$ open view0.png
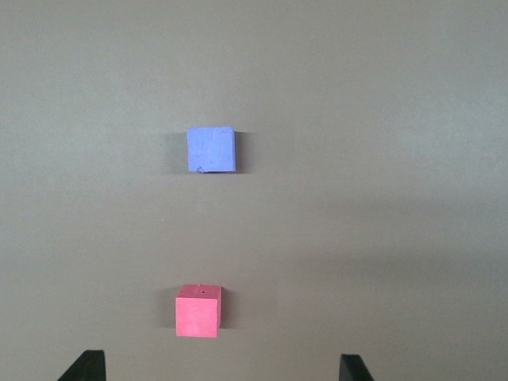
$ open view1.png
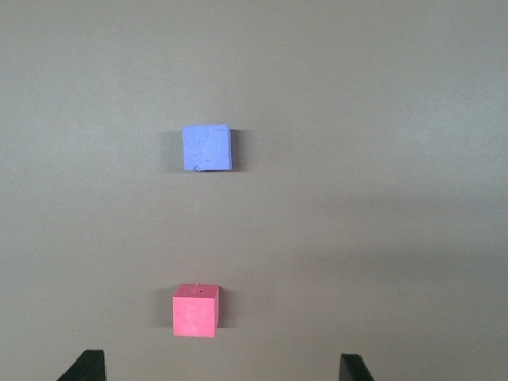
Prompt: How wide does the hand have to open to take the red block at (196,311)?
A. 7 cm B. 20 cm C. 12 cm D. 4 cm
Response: A

